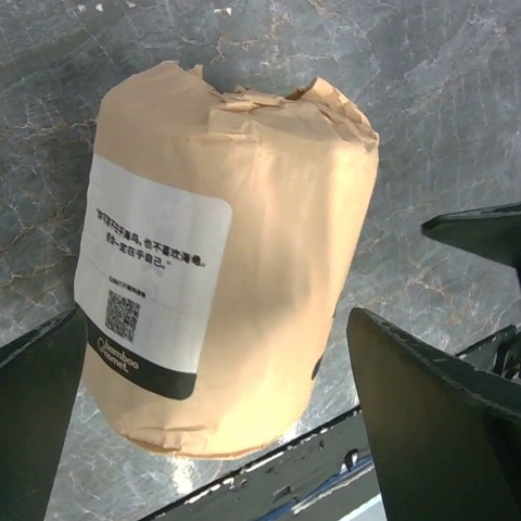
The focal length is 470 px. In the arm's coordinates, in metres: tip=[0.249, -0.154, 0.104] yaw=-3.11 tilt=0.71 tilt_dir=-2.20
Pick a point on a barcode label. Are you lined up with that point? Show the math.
Barcode label: at (124, 309)
Spot straight below the gripper: (216, 320)
Error right in the image: about -0.024 m
Error up in the image: about 0.002 m
Image right, in the arm's axes = (cos(yaw), sin(yaw)) = (cos(-3.11), sin(-3.11)) = (-1.000, -0.032)
Image up, in the arm's axes = (-sin(yaw), cos(yaw)) = (0.032, -1.000)
Move = error right * image right + error up * image up = -0.024 * (-1.000, -0.032) + 0.002 * (0.032, -1.000) = (0.024, -0.001) m
Target = tip + move = (0.249, -0.154) + (0.024, -0.001) = (0.273, -0.155) m
Distance to move = sqrt(0.024^2 + (-0.001)^2) = 0.024 m
Lined up (within 0.02 m)? 0.024 >= 0.02, so no
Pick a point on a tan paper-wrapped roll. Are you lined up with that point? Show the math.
Tan paper-wrapped roll: at (232, 174)
Spot straight below the gripper: (216, 320)
Error right in the image: about 0.004 m
Error up in the image: about 0.046 m
Image right, in the arm's axes = (cos(yaw), sin(yaw)) = (cos(-3.11), sin(-3.11)) = (-1.000, -0.032)
Image up, in the arm's axes = (-sin(yaw), cos(yaw)) = (0.032, -1.000)
Move = error right * image right + error up * image up = 0.004 * (-1.000, -0.032) + 0.046 * (0.032, -1.000) = (-0.003, -0.046) m
Target = tip + move = (0.249, -0.154) + (-0.003, -0.046) = (0.246, -0.200) m
Distance to move = sqrt((-0.003)^2 + (-0.046)^2) = 0.046 m
Lined up (within 0.02 m)? 0.046 >= 0.02, so no
